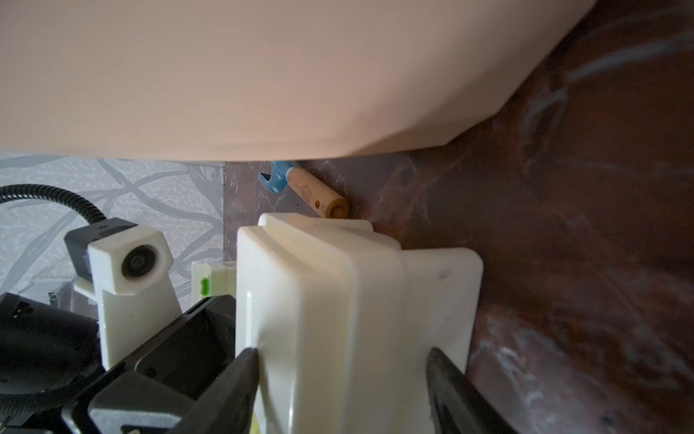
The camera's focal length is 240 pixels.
<question>How far off is the wooden handle from the fingertips in each gripper direction?</question>
<answer>0.9 cm to the left; 1.4 cm up; 10.8 cm forward</answer>
